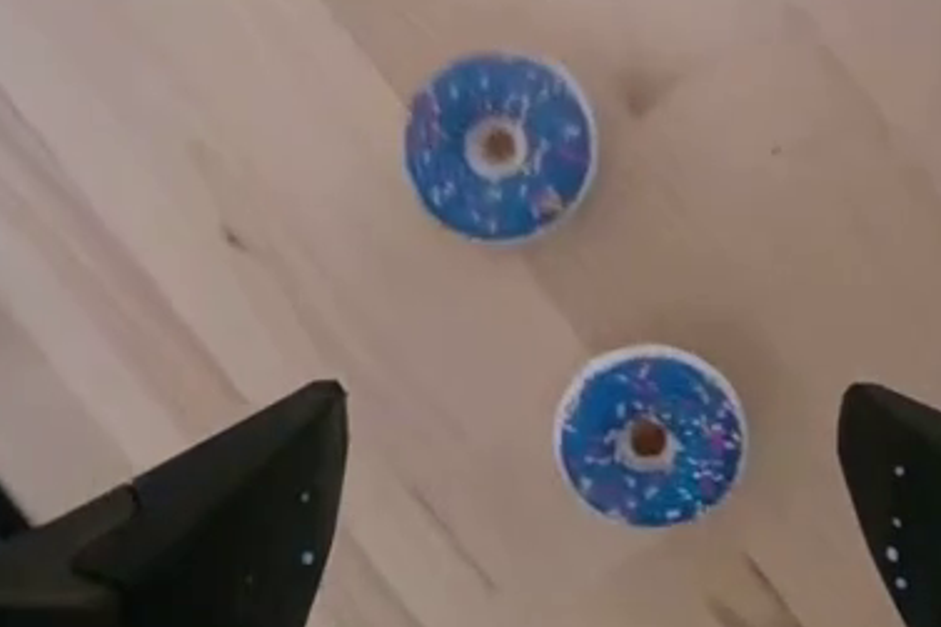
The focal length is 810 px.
**Estimate how far from the lens the small blue donut at pixel (500,133) is. Give it in inches. Use a full sentence.**
The small blue donut at pixel (500,133) appears at a camera distance of 7.7 in.

**Am I right that the small blue donut at pixel (500,133) is wider than 3.3 in? (Y/N)**
N

